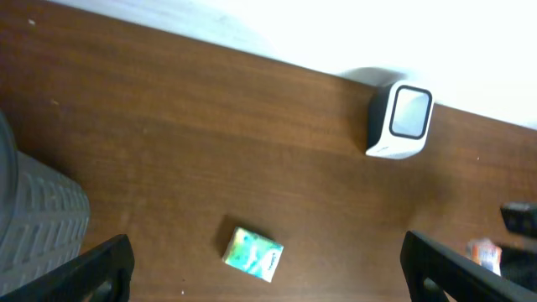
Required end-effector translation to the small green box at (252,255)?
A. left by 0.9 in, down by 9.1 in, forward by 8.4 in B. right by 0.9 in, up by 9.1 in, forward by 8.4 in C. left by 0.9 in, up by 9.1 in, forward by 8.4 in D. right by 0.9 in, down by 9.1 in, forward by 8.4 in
A. left by 0.9 in, down by 9.1 in, forward by 8.4 in
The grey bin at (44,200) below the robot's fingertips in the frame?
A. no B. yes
A. no
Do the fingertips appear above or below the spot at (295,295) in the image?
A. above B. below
A. above
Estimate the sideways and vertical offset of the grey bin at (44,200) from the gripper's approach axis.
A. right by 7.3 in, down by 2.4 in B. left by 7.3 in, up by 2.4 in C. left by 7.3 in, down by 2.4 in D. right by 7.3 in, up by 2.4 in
C. left by 7.3 in, down by 2.4 in
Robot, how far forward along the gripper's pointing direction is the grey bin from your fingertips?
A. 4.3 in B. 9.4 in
A. 4.3 in
